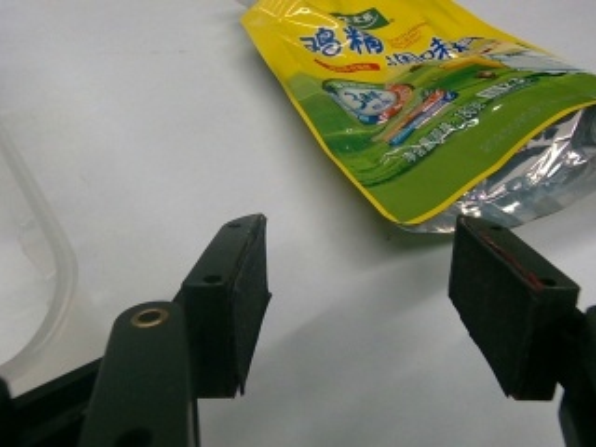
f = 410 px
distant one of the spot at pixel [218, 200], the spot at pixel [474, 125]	The spot at pixel [218, 200]
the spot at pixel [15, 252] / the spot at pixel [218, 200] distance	6.8 cm
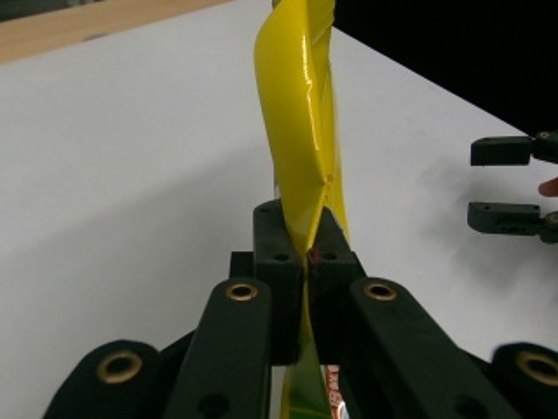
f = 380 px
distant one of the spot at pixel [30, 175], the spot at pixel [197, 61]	The spot at pixel [197, 61]
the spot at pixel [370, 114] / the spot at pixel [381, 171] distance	7.9 cm
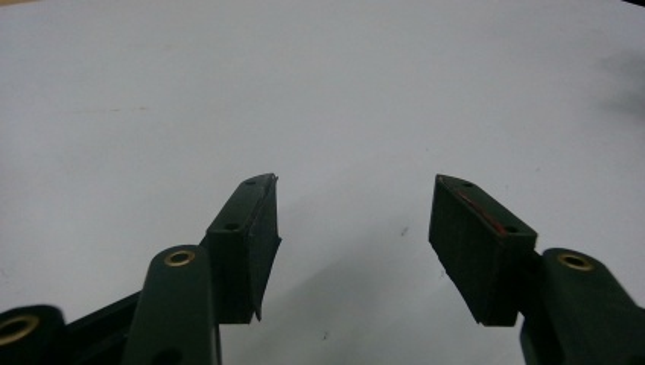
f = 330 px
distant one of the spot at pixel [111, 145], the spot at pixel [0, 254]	The spot at pixel [111, 145]
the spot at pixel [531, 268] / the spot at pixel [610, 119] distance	19.6 cm
